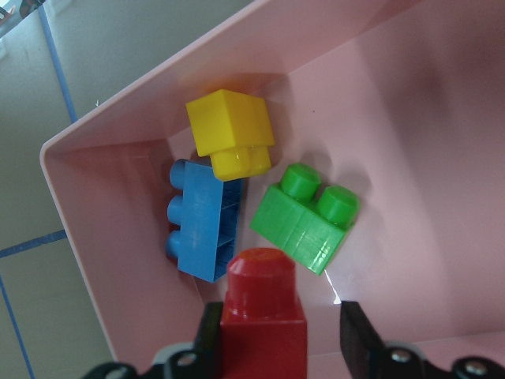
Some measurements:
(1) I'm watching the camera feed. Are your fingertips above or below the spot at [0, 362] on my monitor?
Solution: In the photo, the fingertips are above the spot at [0, 362].
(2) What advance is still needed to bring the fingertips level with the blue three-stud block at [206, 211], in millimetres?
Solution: 136mm along the approach axis.
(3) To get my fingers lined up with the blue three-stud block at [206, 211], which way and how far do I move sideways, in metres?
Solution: Maybe 0.050m to the left.
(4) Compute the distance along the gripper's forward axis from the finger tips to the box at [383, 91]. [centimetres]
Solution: Something like 10.8cm.
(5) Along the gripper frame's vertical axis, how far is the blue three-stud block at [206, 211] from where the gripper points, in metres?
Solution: It's 0.025m up.
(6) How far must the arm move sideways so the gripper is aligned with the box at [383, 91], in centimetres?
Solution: 7.7cm to the right.
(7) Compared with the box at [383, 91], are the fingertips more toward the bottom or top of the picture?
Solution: The fingertips are closer to the bottom edge than the box at [383, 91].
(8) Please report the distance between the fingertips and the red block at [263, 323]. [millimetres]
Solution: I'd put it at 31mm.
